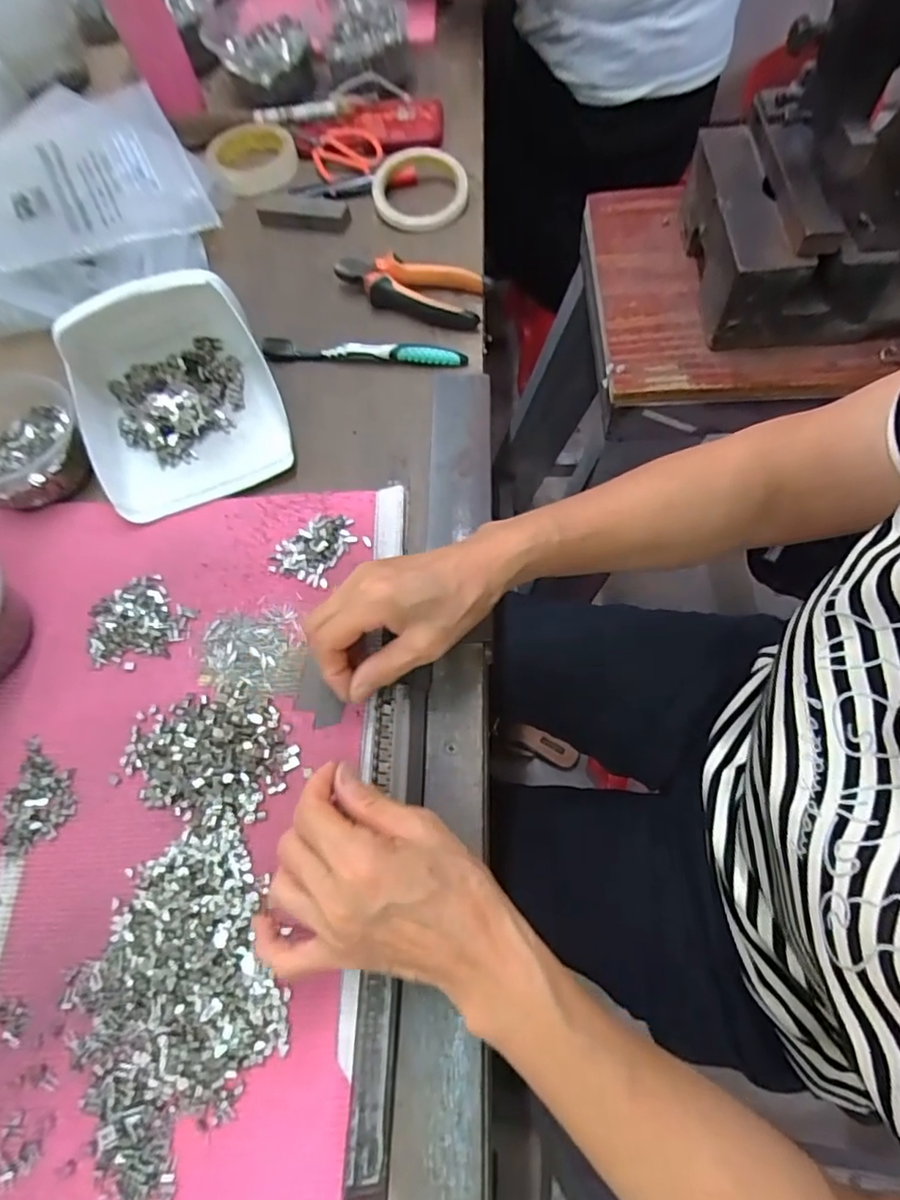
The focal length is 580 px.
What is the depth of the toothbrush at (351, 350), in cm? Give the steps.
Edges: (262, 349), (467, 358)
Actual span across the line of sight: about 18.4 cm
Span in pixels = sqrt((467 - 262)^2 + (358 - 349)^2) = 205 px
Distance = focal length * actual span / span in pixels = 580 * 18.4 / 205 = 52.1 cm
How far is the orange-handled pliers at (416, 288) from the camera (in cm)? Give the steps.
Edges: (337, 262), (483, 296)
Actual span across the line of sight: about 14.1 cm
Span in pixels = sqrt((483 - 337)^2 + (296 - 262)^2) = 150 px
Distance = focal length * actual span / span in pixels = 580 * 14.1 / 150 = 54.5 cm
